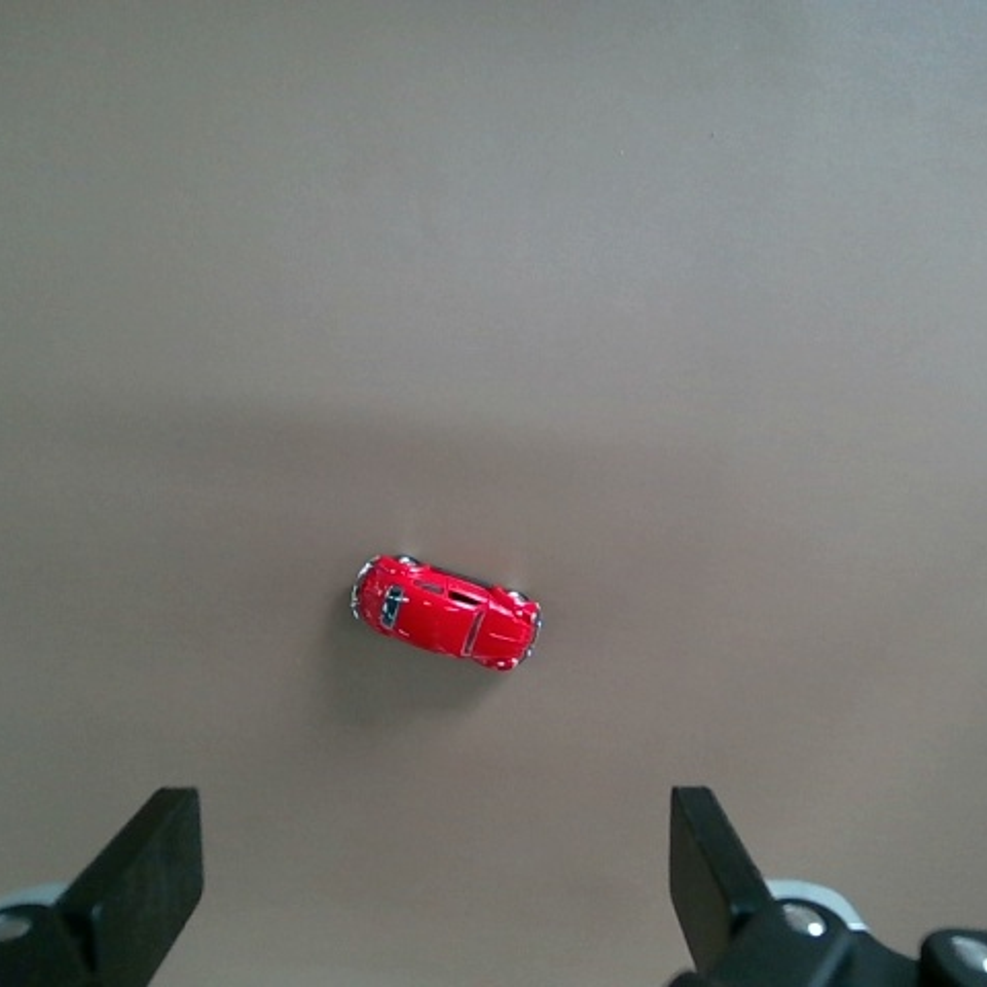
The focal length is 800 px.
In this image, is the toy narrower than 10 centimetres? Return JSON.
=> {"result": true}
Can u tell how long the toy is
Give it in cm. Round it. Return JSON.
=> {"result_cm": 11}
